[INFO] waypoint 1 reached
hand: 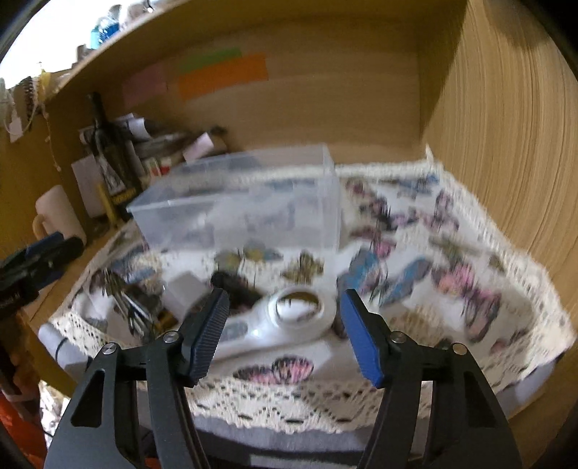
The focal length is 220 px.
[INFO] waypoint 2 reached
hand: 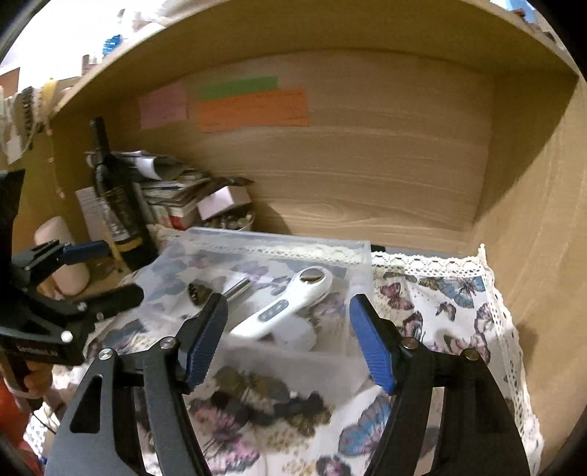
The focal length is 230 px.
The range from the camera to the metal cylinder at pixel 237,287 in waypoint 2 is 30.1 cm.
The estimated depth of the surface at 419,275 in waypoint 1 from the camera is 18.1 cm.
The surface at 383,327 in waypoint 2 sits 8.4 cm from the camera.
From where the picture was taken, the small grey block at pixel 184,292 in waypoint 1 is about 16.1 cm away.
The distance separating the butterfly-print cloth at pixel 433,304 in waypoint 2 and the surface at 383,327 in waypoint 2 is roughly 23.1 cm.
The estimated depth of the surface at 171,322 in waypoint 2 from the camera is 25.9 cm.
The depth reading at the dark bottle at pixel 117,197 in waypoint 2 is 28.8 cm.
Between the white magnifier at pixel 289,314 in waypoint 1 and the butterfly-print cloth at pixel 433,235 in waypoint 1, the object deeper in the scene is the butterfly-print cloth.
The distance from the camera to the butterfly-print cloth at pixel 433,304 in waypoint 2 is 25.0 cm.
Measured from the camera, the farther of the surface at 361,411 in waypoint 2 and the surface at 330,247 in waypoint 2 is the surface at 330,247 in waypoint 2.
